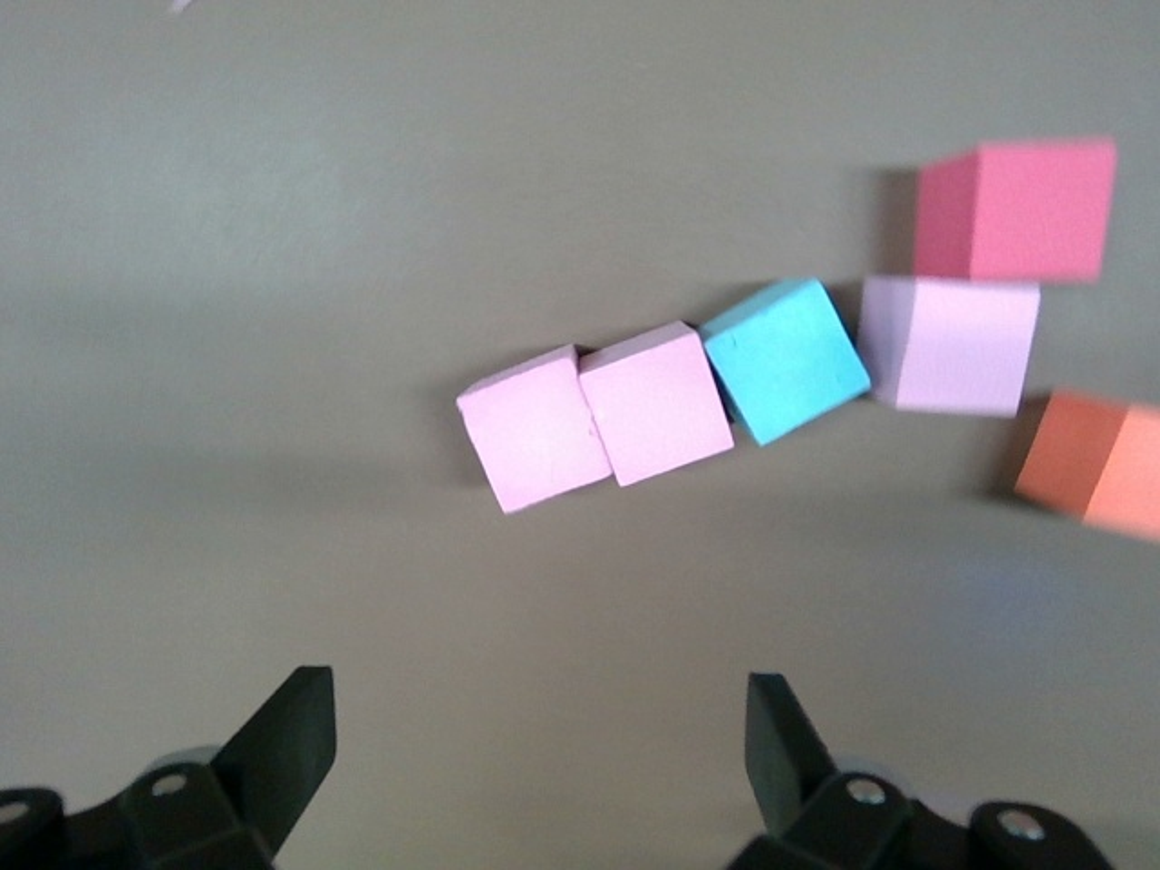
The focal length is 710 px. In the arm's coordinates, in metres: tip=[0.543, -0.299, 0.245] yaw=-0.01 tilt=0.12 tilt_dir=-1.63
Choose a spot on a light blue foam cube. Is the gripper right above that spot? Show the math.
Light blue foam cube: pixel (783, 357)
Spot straight below the gripper: (567, 487)
Offset right in the picture ≈ 0.105 m
Offset up in the picture ≈ 0.062 m
Picture right, in the arm's axes = (cos(yaw), sin(yaw)) = (cos(-0.01), sin(-0.01)) = (1.000, -0.010)
Picture up, in the arm's axes = (-sin(yaw), cos(yaw)) = (0.010, 1.000)
Move = offset right × picture right + offset up × picture up = 0.105 × (1.000, -0.010) + 0.062 × (0.010, 1.000) = (0.106, 0.061) m
Target = tip + move = (0.543, -0.299) + (0.106, 0.061) = (0.649, -0.238) m
Length of the move = √(0.106² + 0.061²) = 0.122 m
Lined up (within 0.02 m)? 0.122 ≥ 0.02, so no
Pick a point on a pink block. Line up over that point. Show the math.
Pink block: pixel (1008, 209)
Spot straight below the gripper: (567, 487)
Offset right in the picture ≈ 0.206 m
Offset up in the picture ≈ 0.129 m
Picture right, in the arm's axes = (cos(yaw), sin(yaw)) = (cos(-0.01), sin(-0.01)) = (1.000, -0.010)
Picture up, in the arm's axes = (-sin(yaw), cos(yaw)) = (0.010, 1.000)
Move = offset right × picture right + offset up × picture up = 0.206 × (1.000, -0.010) + 0.129 × (0.010, 1.000) = (0.207, 0.127) m
Target = tip + move = (0.543, -0.299) + (0.207, 0.127) = (0.750, -0.172) m
Length of the move = √(0.207² + 0.127²) = 0.243 m
Lined up already (within 0.02 m)? 0.243 ≥ 0.02, so no
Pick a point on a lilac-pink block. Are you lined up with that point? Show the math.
Lilac-pink block: pixel (658, 412)
Spot straight below the gripper: (567, 487)
Offset right in the picture ≈ 0.046 m
Offset up in the picture ≈ 0.037 m
Picture right, in the arm's axes = (cos(yaw), sin(yaw)) = (cos(-0.01), sin(-0.01)) = (1.000, -0.010)
Picture up, in the arm's axes = (-sin(yaw), cos(yaw)) = (0.010, 1.000)
Move = offset right × picture right + offset up × picture up = 0.046 × (1.000, -0.010) + 0.037 × (0.010, 1.000) = (0.046, 0.037) m
Target = tip + move = (0.543, -0.299) + (0.046, 0.037) = (0.589, -0.262) m
Length of the move = √(0.046² + 0.037²) = 0.059 m
Lined up (within 0.02 m)? 0.059 ≥ 0.02, so no
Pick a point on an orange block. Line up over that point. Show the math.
Orange block: pixel (1093, 461)
Spot straight below the gripper: (567, 487)
Offset right in the picture ≈ 0.270 m
Offset up in the picture ≈ 0.006 m
Picture right, in the arm's axes = (cos(yaw), sin(yaw)) = (cos(-0.01), sin(-0.01)) = (1.000, -0.010)
Picture up, in the arm's axes = (-sin(yaw), cos(yaw)) = (0.010, 1.000)
Move = offset right × picture right + offset up × picture up = 0.270 × (1.000, -0.010) + 0.006 × (0.010, 1.000) = (0.270, 0.003) m
Target = tip + move = (0.543, -0.299) + (0.270, 0.003) = (0.813, -0.296) m
Length of the move = √(0.270² + 0.003²) = 0.270 m
Lined up already (within 0.02 m)? 0.270 ≥ 0.02, so no
